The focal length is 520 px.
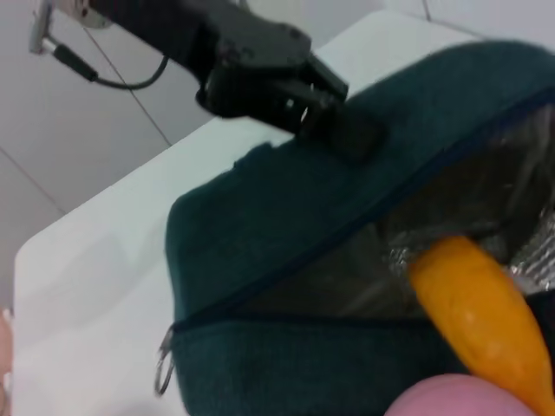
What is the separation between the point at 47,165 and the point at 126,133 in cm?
22.1

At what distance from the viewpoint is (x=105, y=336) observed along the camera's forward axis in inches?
19.73

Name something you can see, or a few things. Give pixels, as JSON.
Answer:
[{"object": "peach", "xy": [451, 400]}, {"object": "bag", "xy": [278, 233]}, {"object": "banana", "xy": [480, 302]}]

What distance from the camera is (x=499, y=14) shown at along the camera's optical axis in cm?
51.0

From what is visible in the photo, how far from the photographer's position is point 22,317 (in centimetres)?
57.4

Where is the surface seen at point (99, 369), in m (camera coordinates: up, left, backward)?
(-0.143, 0.164, -0.473)

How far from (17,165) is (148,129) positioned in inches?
13.32

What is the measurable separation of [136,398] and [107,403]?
29 mm

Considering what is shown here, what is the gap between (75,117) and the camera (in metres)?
1.334

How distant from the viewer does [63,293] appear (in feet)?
1.892

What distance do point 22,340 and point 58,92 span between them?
888 mm

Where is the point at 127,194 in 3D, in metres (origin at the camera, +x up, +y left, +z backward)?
(0.019, 0.201, -0.677)

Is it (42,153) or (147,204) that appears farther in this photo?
(42,153)

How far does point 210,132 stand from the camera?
2.326 feet

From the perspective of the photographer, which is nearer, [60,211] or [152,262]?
[152,262]

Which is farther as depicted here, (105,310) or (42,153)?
(42,153)

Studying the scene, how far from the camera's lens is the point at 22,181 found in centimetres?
138.6

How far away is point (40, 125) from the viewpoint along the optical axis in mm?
1318
